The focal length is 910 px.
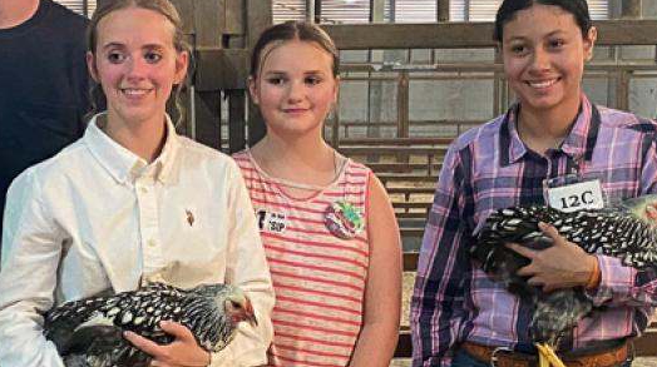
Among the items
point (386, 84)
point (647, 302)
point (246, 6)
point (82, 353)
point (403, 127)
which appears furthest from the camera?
point (386, 84)

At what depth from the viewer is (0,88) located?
5.00 ft

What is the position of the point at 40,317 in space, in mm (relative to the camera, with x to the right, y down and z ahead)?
(-427, 200, 1315)

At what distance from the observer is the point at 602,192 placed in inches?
60.2

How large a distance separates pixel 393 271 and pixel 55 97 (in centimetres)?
66

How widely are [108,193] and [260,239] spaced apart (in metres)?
0.25

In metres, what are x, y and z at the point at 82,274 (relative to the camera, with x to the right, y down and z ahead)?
(-0.37, 0.14, 1.33)

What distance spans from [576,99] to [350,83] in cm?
1211

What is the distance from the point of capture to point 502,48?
5.19ft

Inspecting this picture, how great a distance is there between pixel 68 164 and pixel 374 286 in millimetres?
557

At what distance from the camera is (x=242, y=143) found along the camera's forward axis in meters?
2.00

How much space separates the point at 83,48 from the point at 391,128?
1185 cm

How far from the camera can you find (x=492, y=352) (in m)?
1.55

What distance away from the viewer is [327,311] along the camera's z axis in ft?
5.00

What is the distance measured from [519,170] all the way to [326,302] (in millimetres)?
390

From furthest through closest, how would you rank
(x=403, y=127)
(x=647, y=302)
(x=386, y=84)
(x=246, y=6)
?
(x=386, y=84) > (x=403, y=127) > (x=246, y=6) > (x=647, y=302)

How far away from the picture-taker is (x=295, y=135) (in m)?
1.55

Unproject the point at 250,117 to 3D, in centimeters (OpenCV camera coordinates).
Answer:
(-16, -14, 185)

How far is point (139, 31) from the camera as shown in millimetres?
1361

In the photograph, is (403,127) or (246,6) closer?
(246,6)

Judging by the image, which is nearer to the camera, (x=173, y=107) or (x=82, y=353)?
(x=82, y=353)

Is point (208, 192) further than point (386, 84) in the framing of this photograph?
No

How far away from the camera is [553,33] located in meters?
1.53
